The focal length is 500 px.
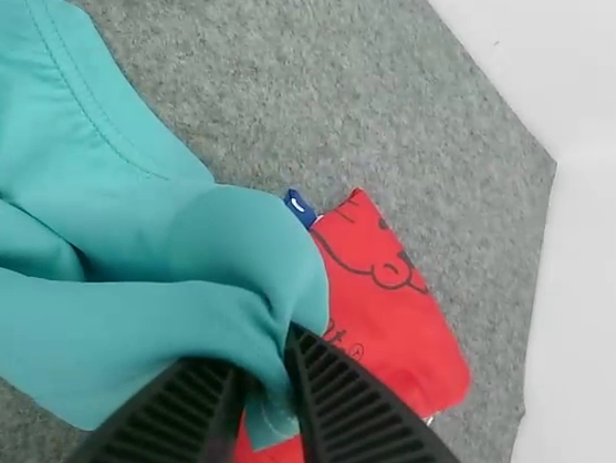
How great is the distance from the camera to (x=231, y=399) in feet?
0.35

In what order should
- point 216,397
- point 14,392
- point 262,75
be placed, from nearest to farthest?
point 216,397 < point 14,392 < point 262,75

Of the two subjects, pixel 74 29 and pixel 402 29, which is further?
pixel 402 29

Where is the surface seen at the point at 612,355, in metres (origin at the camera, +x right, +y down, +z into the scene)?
(0.279, 0.113, 0.457)

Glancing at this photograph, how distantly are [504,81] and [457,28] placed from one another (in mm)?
82

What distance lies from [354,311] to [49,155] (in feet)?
0.57

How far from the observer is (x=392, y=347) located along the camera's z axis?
0.30m

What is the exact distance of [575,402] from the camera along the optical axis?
461 millimetres

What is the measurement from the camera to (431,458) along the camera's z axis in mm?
83

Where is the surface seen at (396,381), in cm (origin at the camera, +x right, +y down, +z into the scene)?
(5.3, 9.0, 29.6)

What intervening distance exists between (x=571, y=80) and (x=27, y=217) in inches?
19.85

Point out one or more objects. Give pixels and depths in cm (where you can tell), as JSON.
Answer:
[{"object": "teal shirt", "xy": [110, 265]}, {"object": "red shirt", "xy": [385, 298], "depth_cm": 30.2}]

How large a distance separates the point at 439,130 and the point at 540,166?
0.20 metres

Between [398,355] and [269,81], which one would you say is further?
[269,81]

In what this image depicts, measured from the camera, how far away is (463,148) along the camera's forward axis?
0.48m

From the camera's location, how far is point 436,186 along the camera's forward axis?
448 millimetres

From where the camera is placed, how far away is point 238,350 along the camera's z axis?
113 mm

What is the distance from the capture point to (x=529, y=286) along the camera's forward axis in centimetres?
53.7
